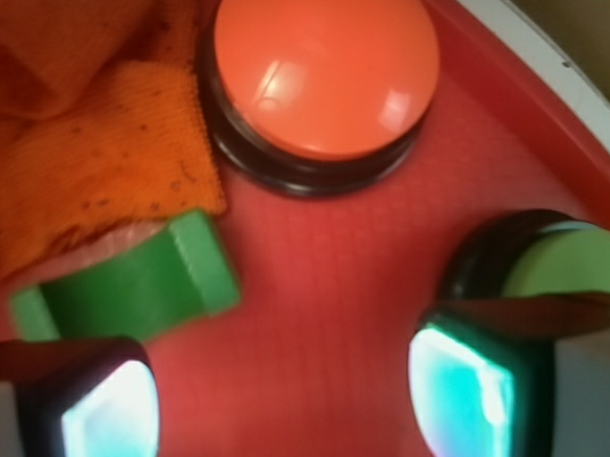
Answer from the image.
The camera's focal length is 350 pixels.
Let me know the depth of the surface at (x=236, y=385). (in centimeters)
12.3 centimeters
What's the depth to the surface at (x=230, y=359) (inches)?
4.8 inches
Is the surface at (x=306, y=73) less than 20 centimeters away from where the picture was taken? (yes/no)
yes
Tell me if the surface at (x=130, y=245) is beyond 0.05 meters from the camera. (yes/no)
yes
